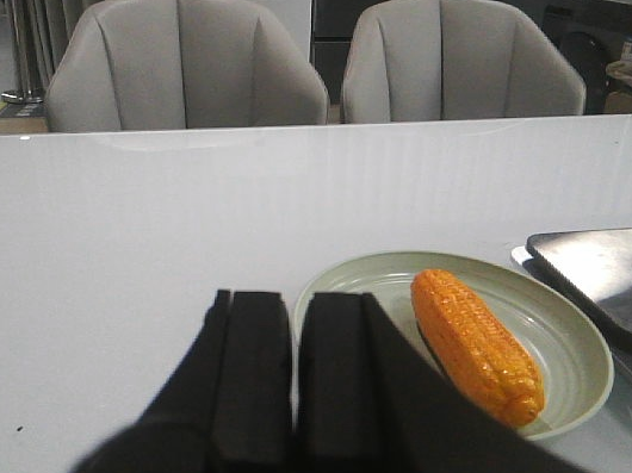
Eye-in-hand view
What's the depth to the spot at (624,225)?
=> 60.1 centimeters
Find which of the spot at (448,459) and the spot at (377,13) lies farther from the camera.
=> the spot at (377,13)
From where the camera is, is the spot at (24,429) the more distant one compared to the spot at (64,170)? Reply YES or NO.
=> NO
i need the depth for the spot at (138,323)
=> 42.8 centimeters
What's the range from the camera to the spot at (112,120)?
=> 102.8 centimeters
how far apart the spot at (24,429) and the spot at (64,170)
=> 41.3 centimeters
